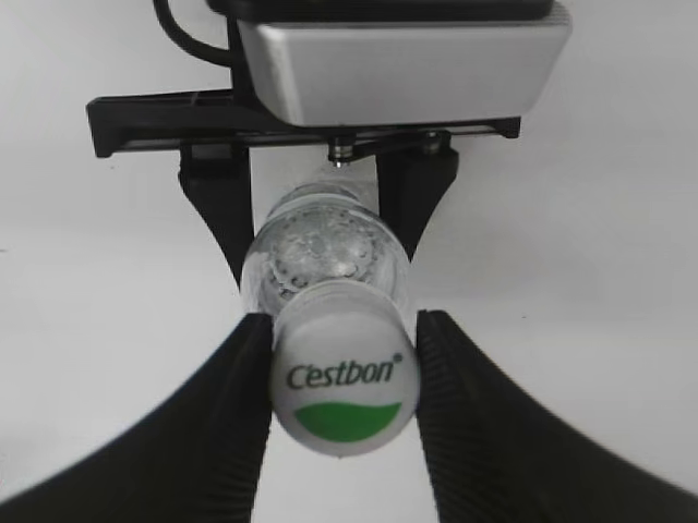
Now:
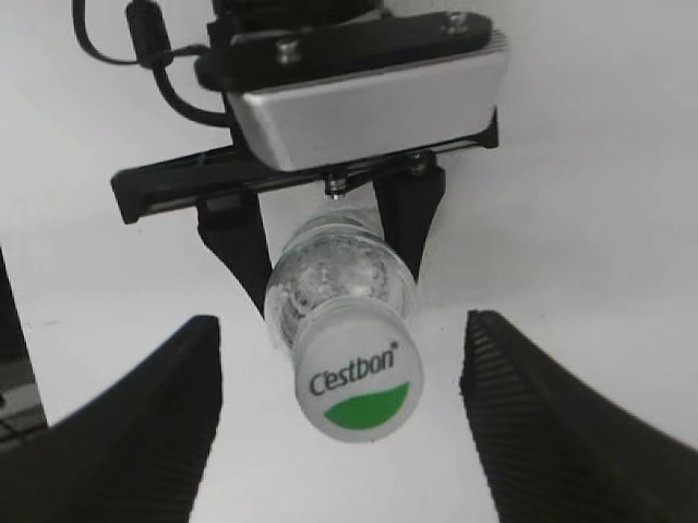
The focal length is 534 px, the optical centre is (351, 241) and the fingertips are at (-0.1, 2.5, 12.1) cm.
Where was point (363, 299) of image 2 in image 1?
[364, 287]
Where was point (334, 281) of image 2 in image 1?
[318, 254]
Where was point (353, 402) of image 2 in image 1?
[333, 408]
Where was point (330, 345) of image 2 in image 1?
[322, 336]
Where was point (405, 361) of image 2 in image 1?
[403, 378]
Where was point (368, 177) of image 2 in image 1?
[376, 148]
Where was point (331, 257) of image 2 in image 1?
[319, 229]
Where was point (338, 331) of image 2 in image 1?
[334, 324]
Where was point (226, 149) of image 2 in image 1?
[223, 92]
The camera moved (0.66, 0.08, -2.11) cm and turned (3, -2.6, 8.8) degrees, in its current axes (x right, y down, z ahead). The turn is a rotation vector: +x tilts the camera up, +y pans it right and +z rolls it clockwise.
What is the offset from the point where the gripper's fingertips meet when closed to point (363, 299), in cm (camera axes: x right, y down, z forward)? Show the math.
Same point in image 1: (364, 287)
Lens distortion: small
Corrected for the turn = (364, 287) rotated by (-3, 2.6, -8.8) degrees = (397, 311)
Disparity in x = 397 - 363 = 34 px
Pixels from centre = 397 - 351 = 46 px
Depth = (focal length * move right - pixels from centre * move ahead) / disparity = (534 * 0.66 - 46 * (-2.11)) / 34 = (352.44 - (-97.06)) / 34 = 449.5 / 34 = 13.2 cm
Right of the camera = (x - centre x) * depth / focal length = (363 - 351) * 13.2 / 534 = 0.3 cm
Down from the camera = (y - centre y) * depth / focal length = (299 - 241) * 13.2 / 534 = 1.4 cm
From the fingertips = (right, down, depth) - fingertips = (0.3, 1.4, 13.2) - (-0.1, 2.5, 12.1) = (0.4, -1.1, 1.1) cm
Would closing now pinch that exact spot? maybe
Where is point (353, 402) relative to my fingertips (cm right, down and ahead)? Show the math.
Same point in image 1: (333, 408)
Lens distortion: small
Corrected for the turn = (333, 408) rotated by (-3, 2.6, -8.8) degrees = (385, 438)
Disparity in y = 438 - 402 = 36 px
Pixels from centre = 438 - 241 = 197 px
Depth = (focal length * move down - pixels from centre * move ahead) / disparity = (534 * 0.08 - 197 * (-2.11)) / 36 = (42.72 - (-415.67)) / 36 = 458.39 / 36 = 12.7 cm
Right of the camera = (x - centre x) * depth / focal length = (353 - 351) * 12.7 / 534 = 0.0 cm
Down from the camera = (y - centre y) * depth / focal length = (402 - 241) * 12.7 / 534 = 3.8 cm
From the fingertips = (right, down, depth) - fingertips = (0.0, 3.8, 12.7) - (-0.1, 2.5, 12.1) = (0.1, 1.3, 0.6) cm
Would closing now pinch that exact spot? maybe
